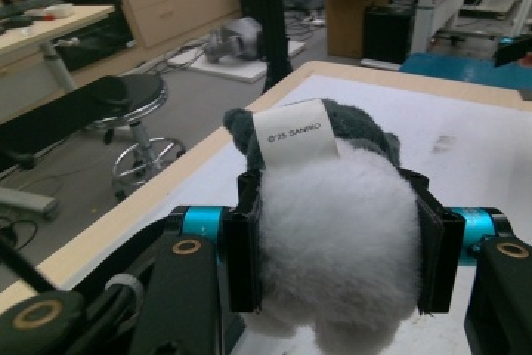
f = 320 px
Which 3D move takes the plush toy at (339, 225) to the white sewn-in label at (293, 126), stated as camera left/right, up/down and forward/back distances?
A: left by 11 millimeters; down by 26 millimeters; forward by 14 millimeters B: left by 11 millimeters; up by 26 millimeters; forward by 14 millimeters

B

Is the white sewn-in label narrow enough to fit between fingers that open to 36 millimeters?
A: Yes B: No

A

